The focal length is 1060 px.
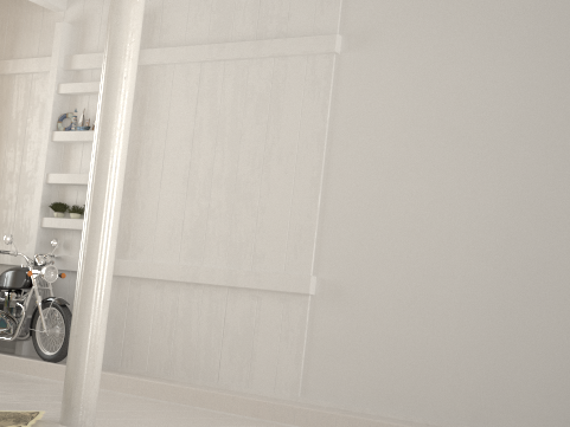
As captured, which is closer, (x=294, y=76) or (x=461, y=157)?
(x=461, y=157)

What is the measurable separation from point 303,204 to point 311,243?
0.37 metres

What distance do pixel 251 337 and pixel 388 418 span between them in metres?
1.52

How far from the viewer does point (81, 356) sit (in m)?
6.86

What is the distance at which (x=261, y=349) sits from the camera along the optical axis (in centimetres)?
1005

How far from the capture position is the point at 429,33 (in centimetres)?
977

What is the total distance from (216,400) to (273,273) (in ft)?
4.29

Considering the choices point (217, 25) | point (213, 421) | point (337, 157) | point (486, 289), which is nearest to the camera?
point (213, 421)

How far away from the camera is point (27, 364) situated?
34.8ft

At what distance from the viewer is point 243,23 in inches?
420

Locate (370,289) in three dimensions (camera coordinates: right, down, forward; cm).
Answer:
(72, 67, 967)

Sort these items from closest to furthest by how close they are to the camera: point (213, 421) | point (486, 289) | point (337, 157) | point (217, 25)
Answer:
1. point (213, 421)
2. point (486, 289)
3. point (337, 157)
4. point (217, 25)

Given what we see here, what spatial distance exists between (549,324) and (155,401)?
11.1 ft

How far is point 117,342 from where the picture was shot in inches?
426

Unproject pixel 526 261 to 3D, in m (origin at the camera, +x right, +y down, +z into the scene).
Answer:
(1.87, 0.39, 9.11)

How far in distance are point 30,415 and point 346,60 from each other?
485 centimetres

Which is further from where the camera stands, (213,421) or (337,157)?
(337,157)

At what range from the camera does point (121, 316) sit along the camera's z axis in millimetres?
10845

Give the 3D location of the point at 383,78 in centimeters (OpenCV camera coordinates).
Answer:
(84, -120, 991)

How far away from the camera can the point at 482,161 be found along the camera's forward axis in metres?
9.39

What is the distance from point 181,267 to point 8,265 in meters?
2.39

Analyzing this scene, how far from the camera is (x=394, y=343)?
950 centimetres

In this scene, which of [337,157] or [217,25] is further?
[217,25]
